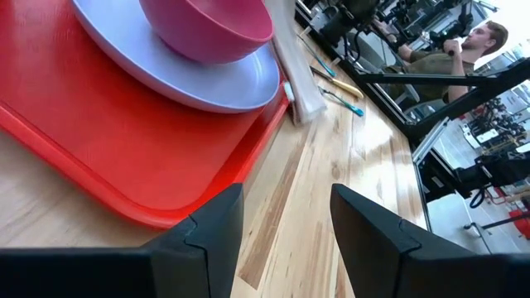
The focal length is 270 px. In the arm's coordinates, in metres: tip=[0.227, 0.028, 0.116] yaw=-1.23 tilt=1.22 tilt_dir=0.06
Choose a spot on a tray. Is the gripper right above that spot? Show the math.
Tray: pixel (153, 153)
Going straight down, the gripper lands at: (171, 282)
Offset right in the image ~ -0.043 m
Offset up in the image ~ 0.088 m
Image right, in the arm's axes = (cos(yaw), sin(yaw)) = (cos(-1.23), sin(-1.23)) = (0.334, -0.942)
Image up, in the arm's axes = (-sin(yaw), cos(yaw)) = (0.942, 0.334)
Move = offset right * image right + offset up * image up = -0.043 * (0.334, -0.942) + 0.088 * (0.942, 0.334) = (0.069, 0.070) m
Target = tip + move = (0.227, 0.028) + (0.069, 0.070) = (0.296, 0.098) m
Length of the move = sqrt(0.069**2 + 0.070**2) = 0.098 m
Lined up (within 0.02 m)? 0.098 >= 0.02, so no
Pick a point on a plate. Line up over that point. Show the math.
Plate: pixel (233, 87)
Going straight down, the gripper lands at: (171, 282)
Offset right in the image ~ 0.011 m
Offset up in the image ~ 0.221 m
Image right, in the arm's axes = (cos(yaw), sin(yaw)) = (cos(-1.23), sin(-1.23)) = (0.334, -0.942)
Image up, in the arm's axes = (-sin(yaw), cos(yaw)) = (0.942, 0.334)
Move = offset right * image right + offset up * image up = 0.011 * (0.334, -0.942) + 0.221 * (0.942, 0.334) = (0.212, 0.063) m
Target = tip + move = (0.227, 0.028) + (0.212, 0.063) = (0.439, 0.091) m
Length of the move = sqrt(0.212**2 + 0.063**2) = 0.221 m
Lined up before moving (within 0.02 m)? 0.221 >= 0.02, so no
